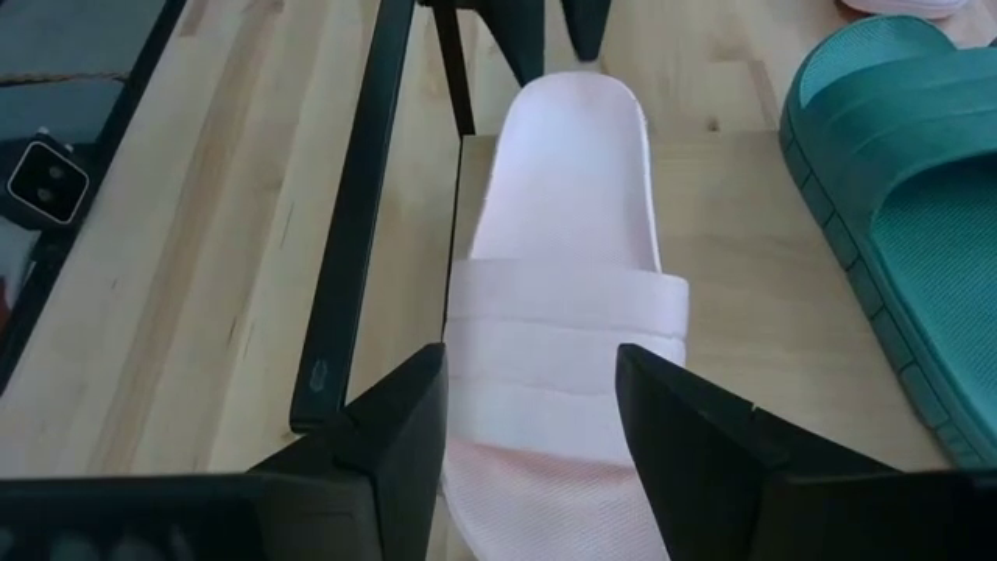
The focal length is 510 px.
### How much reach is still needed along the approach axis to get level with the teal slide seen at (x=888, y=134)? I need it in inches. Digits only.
4.9

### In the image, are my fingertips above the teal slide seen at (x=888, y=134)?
no

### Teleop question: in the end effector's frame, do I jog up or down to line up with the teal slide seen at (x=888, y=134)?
up

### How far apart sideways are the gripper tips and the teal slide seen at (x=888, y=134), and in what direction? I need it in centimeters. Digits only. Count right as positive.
+15.4

